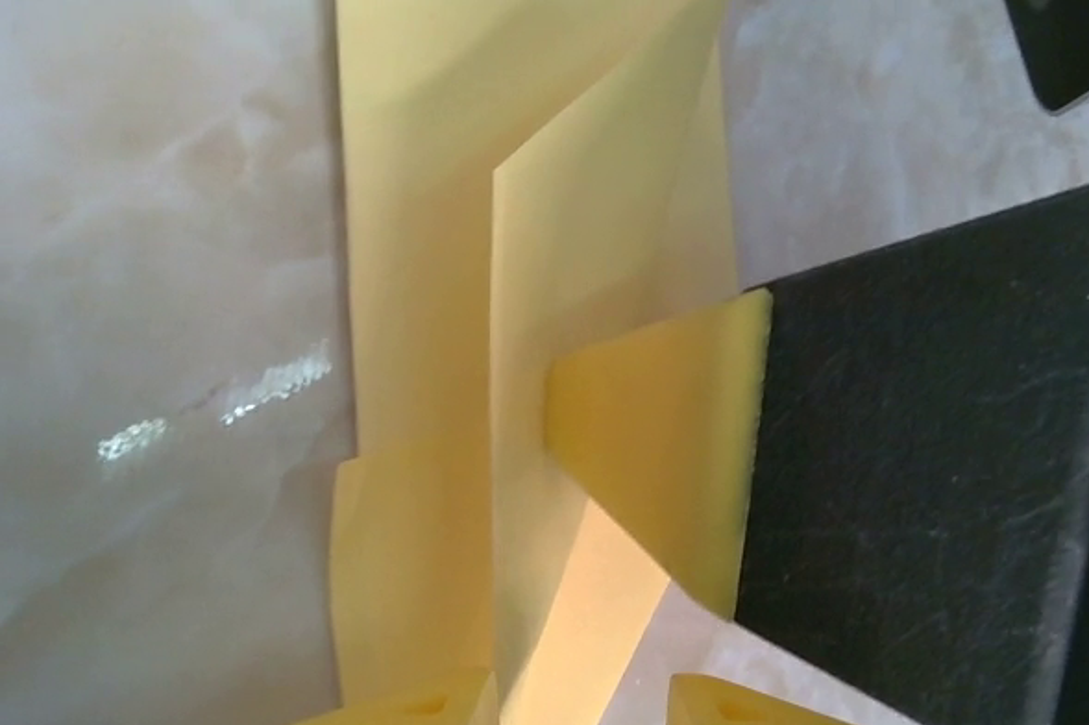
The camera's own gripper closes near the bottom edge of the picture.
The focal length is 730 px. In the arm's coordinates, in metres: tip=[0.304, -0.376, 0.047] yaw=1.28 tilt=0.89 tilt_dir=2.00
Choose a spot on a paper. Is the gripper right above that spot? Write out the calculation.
Paper: at (426, 269)
Spot straight below the gripper: (455, 666)
Error right in the picture ≈ -0.008 m
Error up in the picture ≈ 0.064 m
Picture right, in the arm's axes = (cos(yaw), sin(yaw)) = (cos(1.28), sin(1.28)) = (0.287, 0.958)
Picture up, in the arm's axes = (-sin(yaw), cos(yaw)) = (-0.958, 0.287)
Move = error right × picture right + error up × picture up = -0.008 × (0.287, 0.958) + 0.064 × (-0.958, 0.287) = (-0.064, 0.011) m
Goal = tip + move = (0.304, -0.376) + (-0.064, 0.011) = (0.240, -0.365) m
Length of the move = √((-0.064)² + 0.011²) = 0.065 m
Lined up (within 0.02 m)? 0.065 ≥ 0.02, so no
